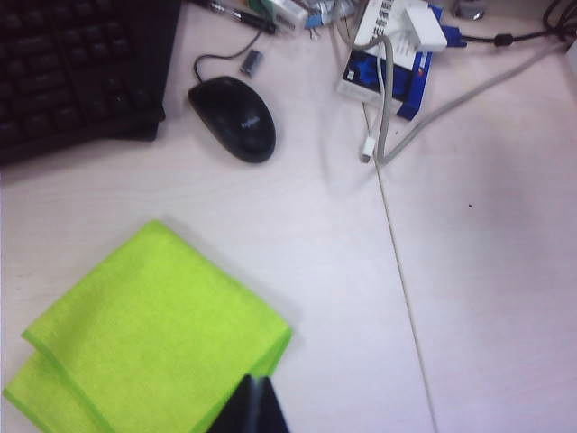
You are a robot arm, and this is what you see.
Q1. Left of the end effector or right of it, where's the rag?
A1. left

Q2. Is the black mouse left or right of the robot hand?
A2. left

Q3. For alignment with the black keyboard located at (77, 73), what lateral step should the arm take? Measure in inches. Number only. Positive means right.
A3. -7.6

Q4. How far forward is the black mouse, measured from the fingertips along where the gripper points? Measure in inches. Number only.
A4. 13.0

Q5. How far should the end effector advance along its axis to be level with the rag? Measure in inches. Number only.
A5. 6.7

Q6. In the wrist cam, what up/down offset separates the end effector's pointing axis from the black keyboard? Measure in inches. Number only. Positive means up.
A6. +0.5

